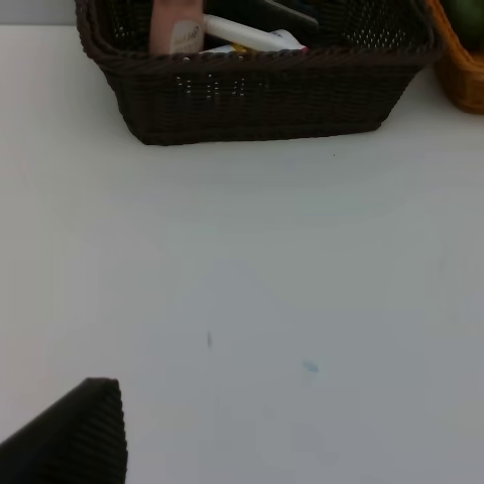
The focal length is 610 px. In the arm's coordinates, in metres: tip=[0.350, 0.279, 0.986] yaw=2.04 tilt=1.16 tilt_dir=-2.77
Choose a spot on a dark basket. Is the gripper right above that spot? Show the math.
Dark basket: at (256, 96)
Spot straight below the gripper: below the image
Gap right in the image ~ 0.003 m
Gap up in the image ~ 0.370 m
Image right, in the arm's axes = (cos(yaw), sin(yaw)) = (cos(2.04), sin(2.04)) = (-0.452, 0.892)
Image up, in the arm's axes = (-sin(yaw), cos(yaw)) = (-0.892, -0.452)
Move = gap right * image right + gap up * image up = 0.003 * (-0.452, 0.892) + 0.370 * (-0.892, -0.452) = (-0.331, -0.165) m
Goal = tip + move = (0.350, 0.279) + (-0.331, -0.165) = (0.019, 0.114) m
Length of the move = sqrt((-0.331)**2 + (-0.165)**2) = 0.370 m
Lined up (within 0.02 m)? 0.370 >= 0.02, so no
